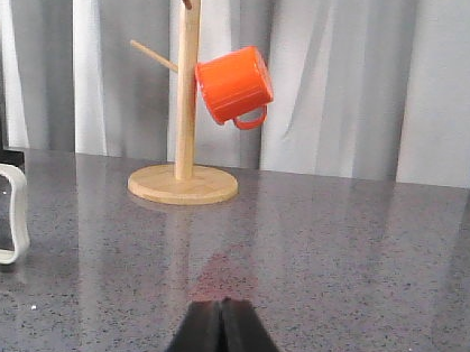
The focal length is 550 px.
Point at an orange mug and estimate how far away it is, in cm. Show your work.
Location: (236, 83)
Opposite edges: (205, 102), (269, 81)
Apparent size = sqrt((269 - 205)^2 + (102 - 81)^2) = 67 px
Actual size ≈ 7.3 cm
Distance = focal length * actual size / apparent size = 550 * 7.3 / 67 = 59.9 cm
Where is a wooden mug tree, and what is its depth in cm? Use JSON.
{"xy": [183, 182], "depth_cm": 65.8}
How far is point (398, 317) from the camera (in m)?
0.40
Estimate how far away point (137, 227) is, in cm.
54.3
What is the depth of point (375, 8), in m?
0.69
